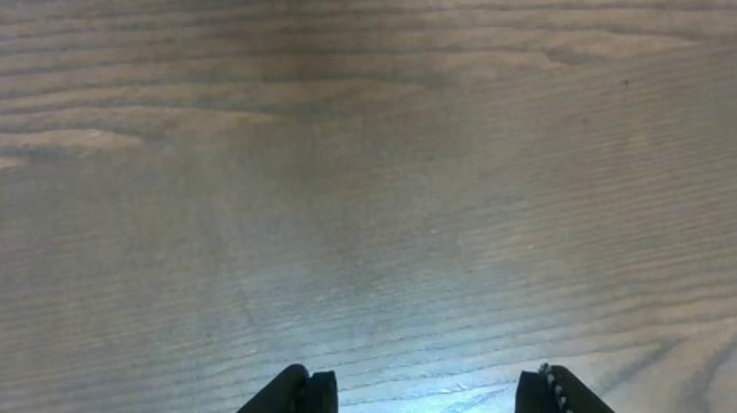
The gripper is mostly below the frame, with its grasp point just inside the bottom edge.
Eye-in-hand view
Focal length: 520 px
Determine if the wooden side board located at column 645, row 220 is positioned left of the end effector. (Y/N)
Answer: N
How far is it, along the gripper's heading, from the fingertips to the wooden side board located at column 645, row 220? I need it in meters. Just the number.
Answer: 0.22
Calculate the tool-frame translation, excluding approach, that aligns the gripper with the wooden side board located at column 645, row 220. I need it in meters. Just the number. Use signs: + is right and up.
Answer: [0.14, -0.07]
